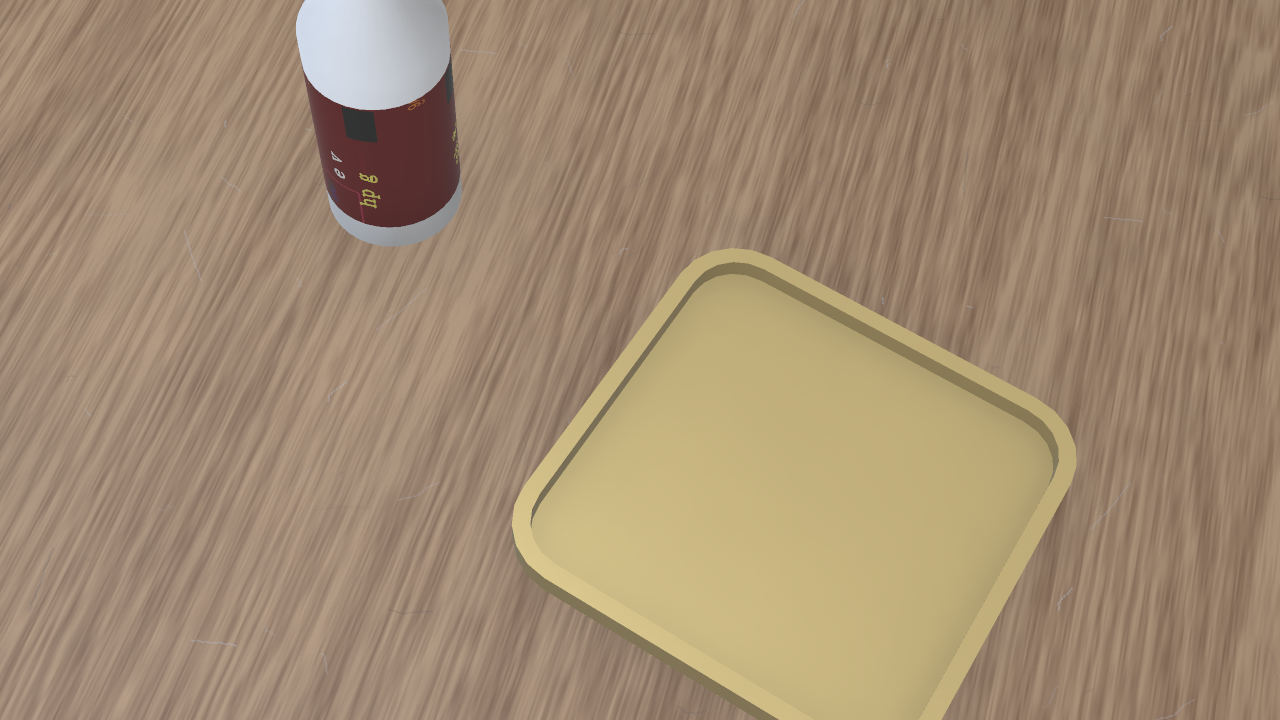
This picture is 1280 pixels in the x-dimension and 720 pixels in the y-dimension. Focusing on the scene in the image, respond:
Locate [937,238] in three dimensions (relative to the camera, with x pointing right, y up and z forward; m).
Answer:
(0.133, 0.054, 0.763)

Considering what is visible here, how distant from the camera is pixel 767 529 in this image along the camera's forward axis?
685 mm

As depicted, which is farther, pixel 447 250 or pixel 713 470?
pixel 447 250

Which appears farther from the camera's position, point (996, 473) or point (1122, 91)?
point (1122, 91)

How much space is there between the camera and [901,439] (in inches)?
27.86

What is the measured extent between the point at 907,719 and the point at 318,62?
1.106 ft

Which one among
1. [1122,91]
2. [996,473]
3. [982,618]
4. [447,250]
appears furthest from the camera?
[1122,91]

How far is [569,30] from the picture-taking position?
81.5 centimetres

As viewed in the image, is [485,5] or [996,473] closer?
[996,473]

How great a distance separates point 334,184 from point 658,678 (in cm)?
25.0

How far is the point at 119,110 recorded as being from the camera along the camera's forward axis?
77.9 centimetres

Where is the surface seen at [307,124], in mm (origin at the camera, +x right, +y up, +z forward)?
(-152, 108, 780)

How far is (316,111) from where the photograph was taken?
686 mm

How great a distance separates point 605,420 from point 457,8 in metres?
0.24

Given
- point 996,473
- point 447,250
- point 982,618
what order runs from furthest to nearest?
point 447,250 → point 996,473 → point 982,618

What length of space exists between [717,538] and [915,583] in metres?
0.08

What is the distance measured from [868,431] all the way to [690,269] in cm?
10.4

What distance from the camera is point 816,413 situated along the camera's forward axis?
0.71 meters

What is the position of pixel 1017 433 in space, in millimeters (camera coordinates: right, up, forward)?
(158, -31, 711)

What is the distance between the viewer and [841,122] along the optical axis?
2.604 ft

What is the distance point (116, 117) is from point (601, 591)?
32.0 cm

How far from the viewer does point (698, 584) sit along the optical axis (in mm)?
671

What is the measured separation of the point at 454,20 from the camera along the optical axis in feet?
2.67
